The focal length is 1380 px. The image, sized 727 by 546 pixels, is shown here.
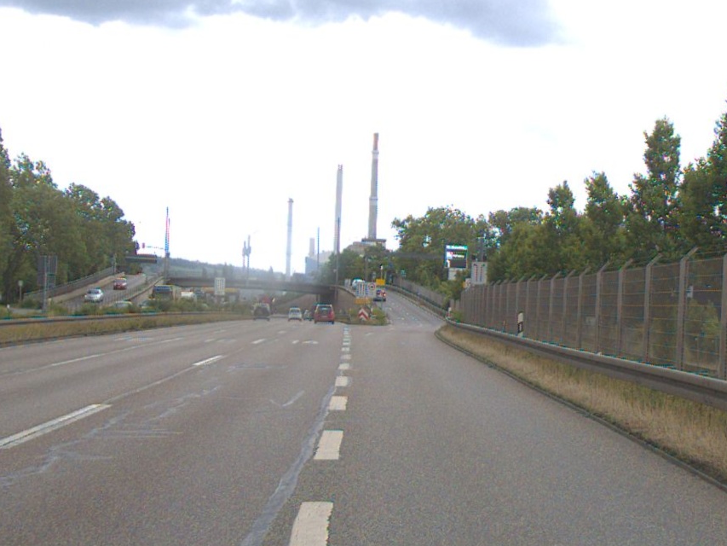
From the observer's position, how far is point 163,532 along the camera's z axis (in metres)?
9.24

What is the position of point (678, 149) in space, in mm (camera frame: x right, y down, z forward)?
(8346, -3108, 36057)

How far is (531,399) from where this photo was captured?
23106 millimetres

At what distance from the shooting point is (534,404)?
852 inches

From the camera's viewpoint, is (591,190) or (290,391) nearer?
(290,391)

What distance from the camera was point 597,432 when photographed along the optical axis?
16.7 m

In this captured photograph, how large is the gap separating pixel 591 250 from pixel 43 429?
2900 cm

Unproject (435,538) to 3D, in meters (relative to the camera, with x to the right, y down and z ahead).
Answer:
(0.48, 1.68, 9.09)

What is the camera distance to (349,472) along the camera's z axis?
501 inches

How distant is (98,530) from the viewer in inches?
373

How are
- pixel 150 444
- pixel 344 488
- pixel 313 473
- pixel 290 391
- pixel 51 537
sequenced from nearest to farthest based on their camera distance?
1. pixel 51 537
2. pixel 344 488
3. pixel 313 473
4. pixel 150 444
5. pixel 290 391

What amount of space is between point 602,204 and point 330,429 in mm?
28207

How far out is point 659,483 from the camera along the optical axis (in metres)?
12.0

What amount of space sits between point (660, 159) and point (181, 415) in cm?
2000

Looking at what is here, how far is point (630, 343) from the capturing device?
80.1 feet

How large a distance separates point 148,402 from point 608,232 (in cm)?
2544

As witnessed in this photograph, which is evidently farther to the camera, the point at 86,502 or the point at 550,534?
the point at 86,502

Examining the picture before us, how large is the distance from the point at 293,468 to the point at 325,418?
5.42 m

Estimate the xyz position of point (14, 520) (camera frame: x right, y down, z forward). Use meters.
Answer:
(-2.44, 1.66, 9.81)

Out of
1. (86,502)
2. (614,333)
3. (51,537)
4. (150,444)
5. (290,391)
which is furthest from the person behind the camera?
(614,333)

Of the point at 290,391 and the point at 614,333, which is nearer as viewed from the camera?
the point at 290,391

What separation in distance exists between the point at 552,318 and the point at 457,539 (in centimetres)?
2634

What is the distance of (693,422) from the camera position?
15322 mm
